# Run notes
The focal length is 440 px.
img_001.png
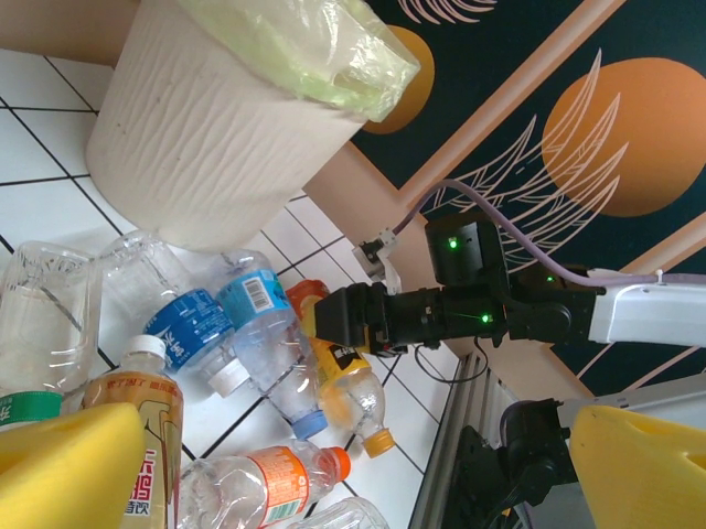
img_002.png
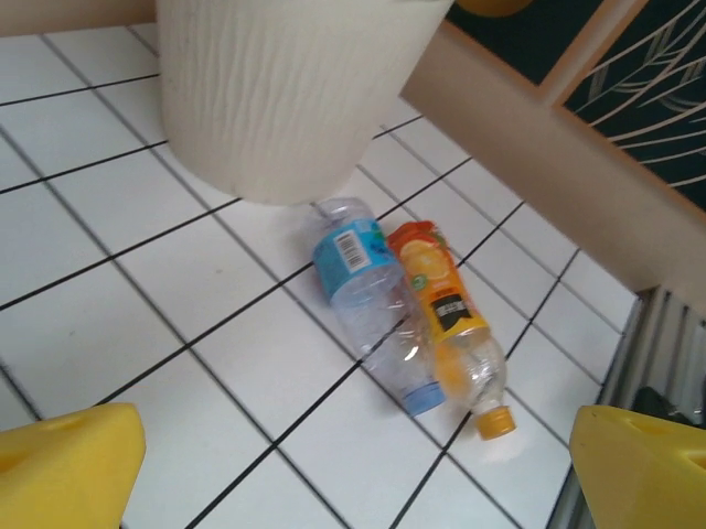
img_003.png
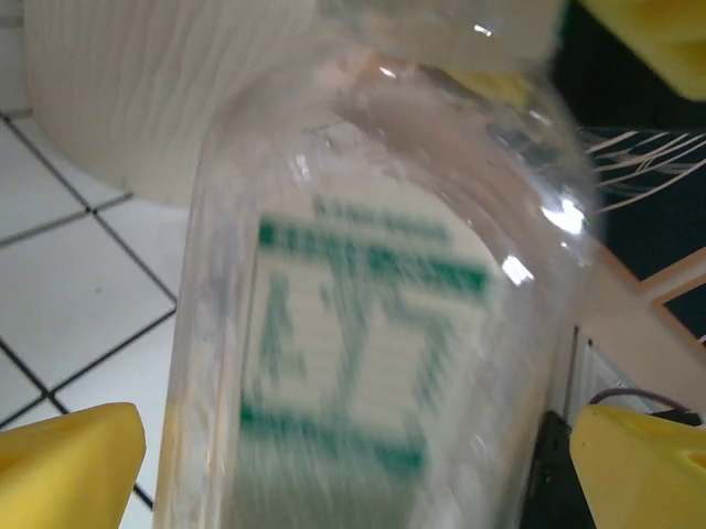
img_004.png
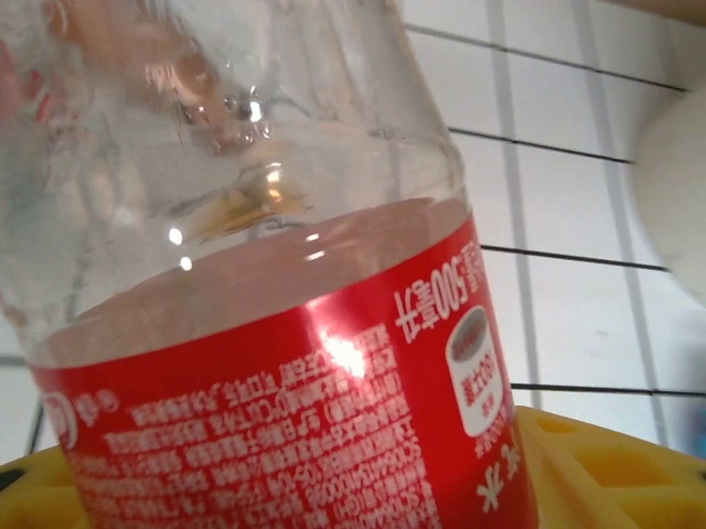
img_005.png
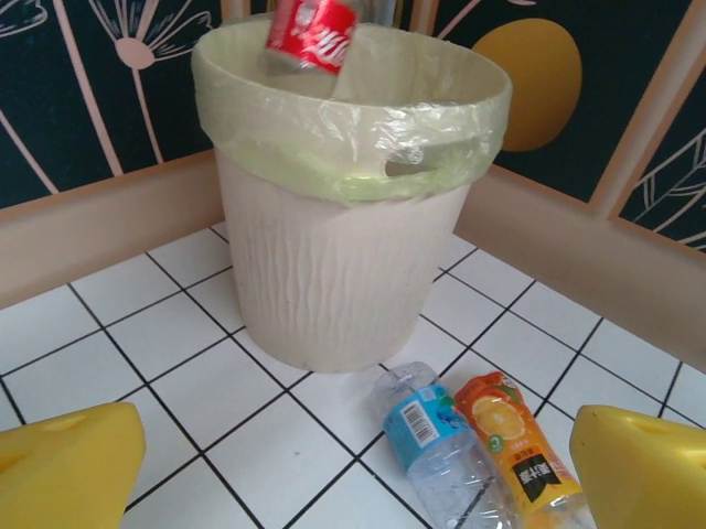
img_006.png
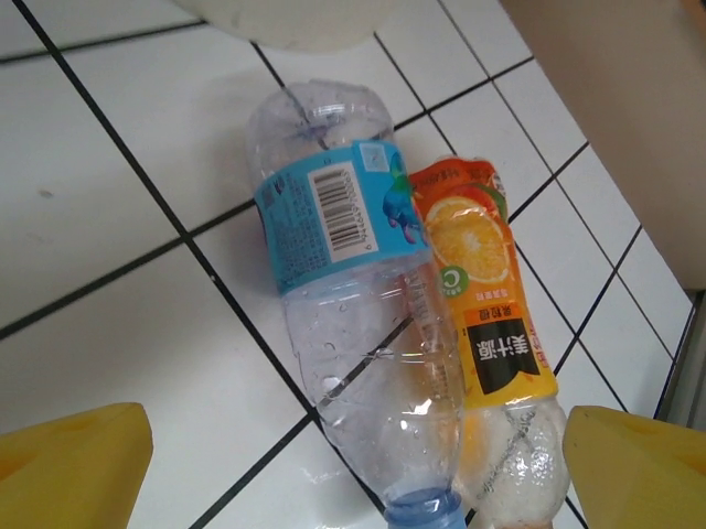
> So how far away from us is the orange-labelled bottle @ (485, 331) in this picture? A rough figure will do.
around 8 in
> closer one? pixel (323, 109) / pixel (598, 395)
pixel (323, 109)
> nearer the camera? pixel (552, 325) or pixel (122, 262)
pixel (122, 262)
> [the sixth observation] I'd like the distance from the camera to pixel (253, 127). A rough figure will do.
around 8 in
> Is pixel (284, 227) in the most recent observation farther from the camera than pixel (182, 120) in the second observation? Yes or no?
no
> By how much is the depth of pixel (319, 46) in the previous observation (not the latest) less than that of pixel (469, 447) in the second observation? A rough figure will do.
2 in
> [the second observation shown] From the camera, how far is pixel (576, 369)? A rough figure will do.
around 18 in
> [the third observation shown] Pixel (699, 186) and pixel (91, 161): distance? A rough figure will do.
around 26 in
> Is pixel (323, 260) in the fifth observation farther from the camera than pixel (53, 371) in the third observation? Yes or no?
yes
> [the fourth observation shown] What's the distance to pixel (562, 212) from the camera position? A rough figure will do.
around 14 in
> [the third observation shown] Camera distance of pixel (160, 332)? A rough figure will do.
around 12 in
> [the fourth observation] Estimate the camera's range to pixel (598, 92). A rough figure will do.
around 16 in
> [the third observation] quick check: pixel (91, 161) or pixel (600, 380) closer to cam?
pixel (91, 161)
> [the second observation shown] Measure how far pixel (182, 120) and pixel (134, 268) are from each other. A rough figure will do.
around 6 in
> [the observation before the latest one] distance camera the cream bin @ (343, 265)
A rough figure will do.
around 14 in
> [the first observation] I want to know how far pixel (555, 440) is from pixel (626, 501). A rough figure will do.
around 17 in
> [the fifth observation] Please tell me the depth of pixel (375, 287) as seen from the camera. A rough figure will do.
around 15 in
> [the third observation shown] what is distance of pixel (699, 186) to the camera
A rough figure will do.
around 21 in
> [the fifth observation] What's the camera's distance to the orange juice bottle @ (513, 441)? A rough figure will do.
around 15 in
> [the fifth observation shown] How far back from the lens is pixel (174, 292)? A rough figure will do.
around 21 in
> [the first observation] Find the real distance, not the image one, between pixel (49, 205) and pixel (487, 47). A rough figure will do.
around 25 in
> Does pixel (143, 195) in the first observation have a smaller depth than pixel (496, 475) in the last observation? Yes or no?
no
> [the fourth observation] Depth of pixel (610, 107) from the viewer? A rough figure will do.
around 16 in
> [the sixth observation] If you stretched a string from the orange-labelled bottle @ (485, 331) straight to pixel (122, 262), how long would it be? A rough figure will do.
around 6 in
